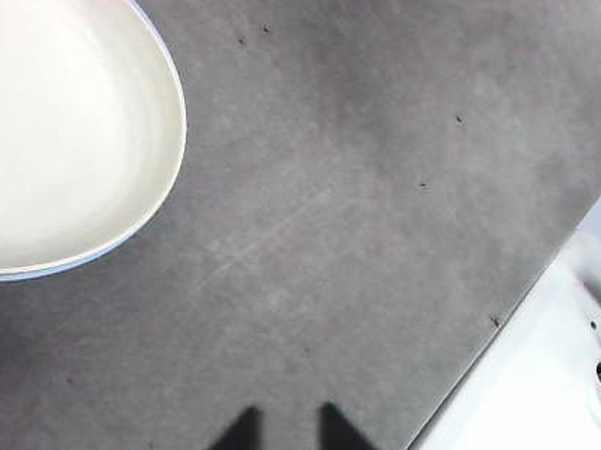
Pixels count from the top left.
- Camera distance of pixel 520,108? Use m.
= 0.561
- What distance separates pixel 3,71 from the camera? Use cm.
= 33.0
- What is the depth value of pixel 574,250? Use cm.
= 51.9
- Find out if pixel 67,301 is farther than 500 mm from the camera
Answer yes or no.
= no
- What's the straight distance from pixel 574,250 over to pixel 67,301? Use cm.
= 38.6
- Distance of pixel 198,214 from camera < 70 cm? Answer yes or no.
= yes
